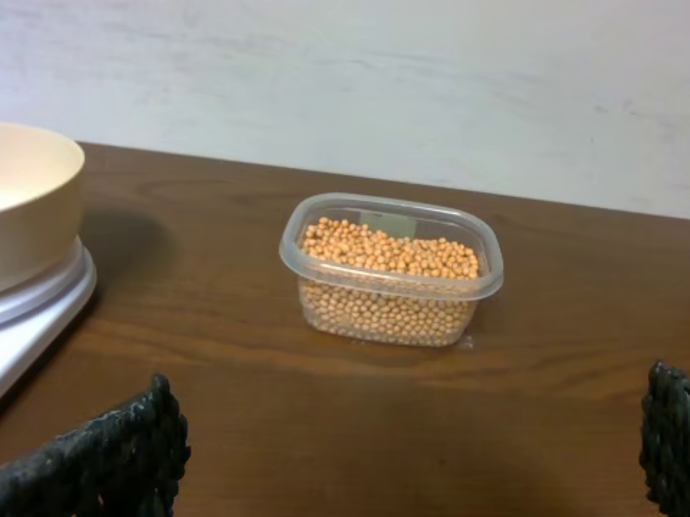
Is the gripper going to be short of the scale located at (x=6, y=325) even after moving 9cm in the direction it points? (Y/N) Y
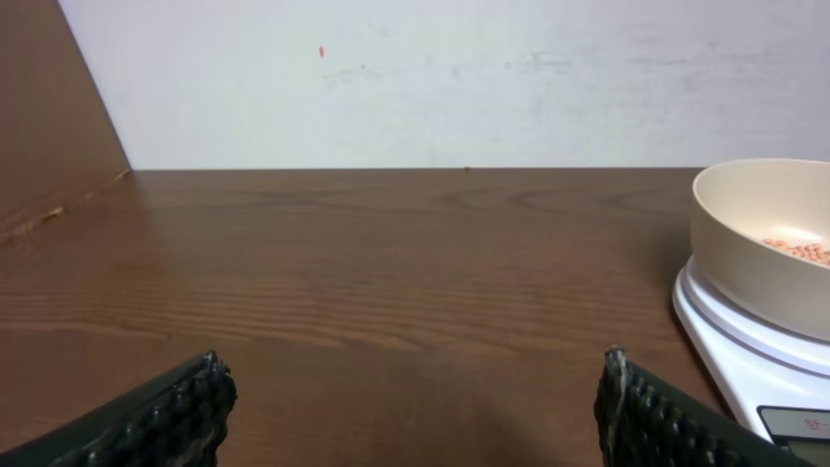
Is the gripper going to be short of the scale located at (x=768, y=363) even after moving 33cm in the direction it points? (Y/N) N
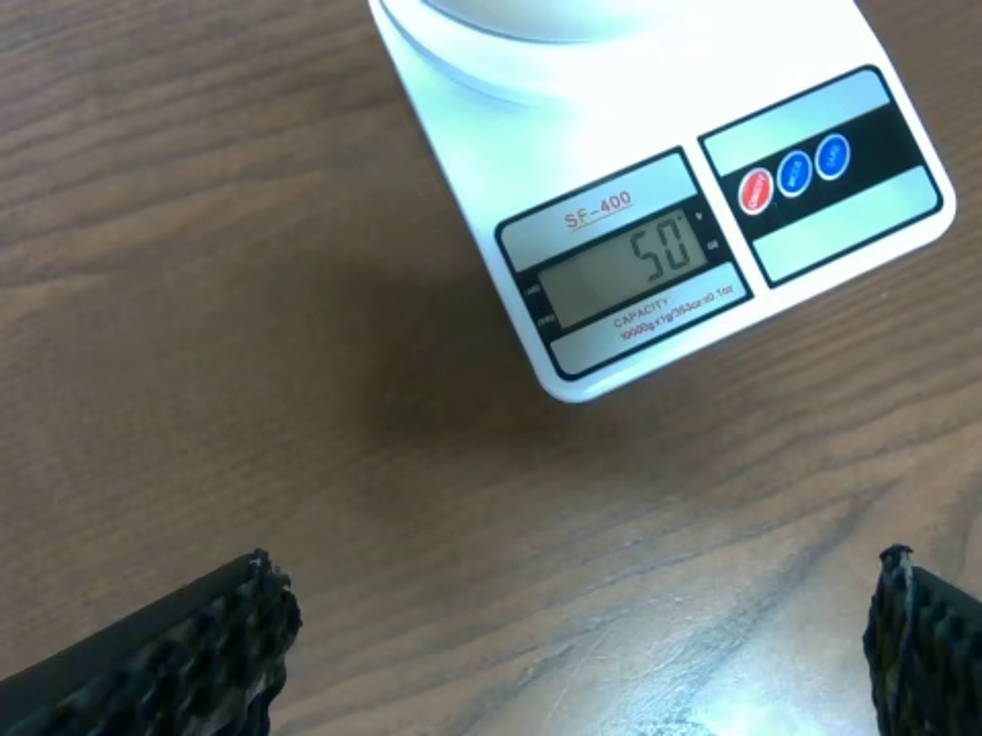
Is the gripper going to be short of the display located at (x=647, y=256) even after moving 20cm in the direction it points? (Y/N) N
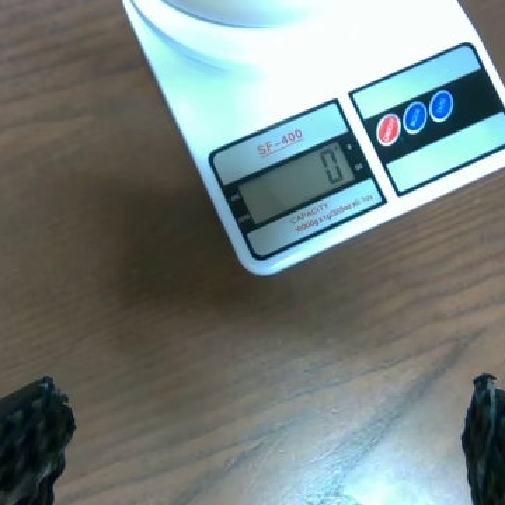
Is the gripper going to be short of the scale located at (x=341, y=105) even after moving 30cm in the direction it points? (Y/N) N
